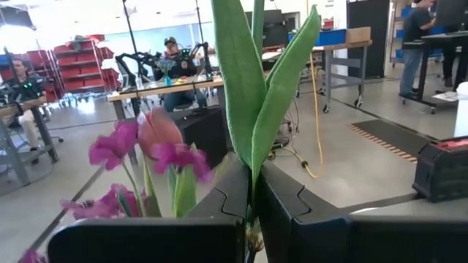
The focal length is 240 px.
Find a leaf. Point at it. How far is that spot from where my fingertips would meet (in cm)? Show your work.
Where the fingertips would meet: pixel (255, 169), depth ≈ 10.9 cm
Leaf: pixel (239, 61), depth ≈ 9.0 cm
Forward = object depth - fingertip depth = 9.0 - 10.9 = -1.9 cm
Right of the fingertips ≈ -0.8 cm
Down from the fingertips ≈ -4.4 cm
Distance = √(forward² + right² + down²) = √((-1.9)² + (-0.8)² + (-4.4)²) = 4.9 cm
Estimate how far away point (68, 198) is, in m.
2.170
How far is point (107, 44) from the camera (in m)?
5.161
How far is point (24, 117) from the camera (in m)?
2.634
